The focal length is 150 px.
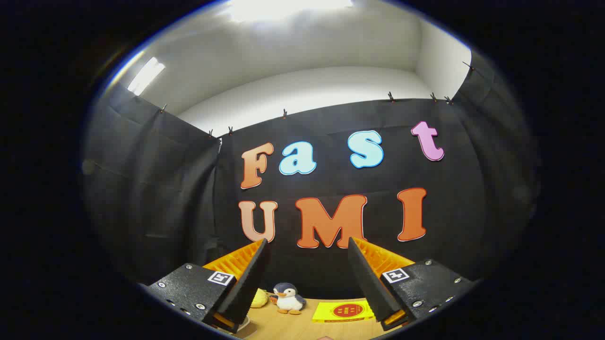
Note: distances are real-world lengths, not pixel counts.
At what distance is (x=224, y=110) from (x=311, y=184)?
181.6 cm

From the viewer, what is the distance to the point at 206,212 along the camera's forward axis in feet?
3.148

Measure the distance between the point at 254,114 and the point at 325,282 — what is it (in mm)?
1822

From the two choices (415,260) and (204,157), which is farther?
(204,157)

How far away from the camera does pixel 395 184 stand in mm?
639

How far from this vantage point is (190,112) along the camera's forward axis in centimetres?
208.5

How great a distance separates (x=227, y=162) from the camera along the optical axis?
1.134m

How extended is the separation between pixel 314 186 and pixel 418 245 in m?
0.642

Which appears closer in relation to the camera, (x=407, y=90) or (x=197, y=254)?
(x=197, y=254)

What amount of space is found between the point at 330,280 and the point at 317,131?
967mm

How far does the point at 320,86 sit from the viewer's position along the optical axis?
58.18 inches

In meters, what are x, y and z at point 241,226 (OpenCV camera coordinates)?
(-0.442, 0.387, 0.925)

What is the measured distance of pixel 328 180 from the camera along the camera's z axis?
0.775m

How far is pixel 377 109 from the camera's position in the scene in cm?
77.2

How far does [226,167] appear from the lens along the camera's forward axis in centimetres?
112.2

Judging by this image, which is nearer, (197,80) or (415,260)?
(415,260)

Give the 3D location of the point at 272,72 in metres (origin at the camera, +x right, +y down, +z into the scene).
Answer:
(-0.492, -1.705, 1.713)
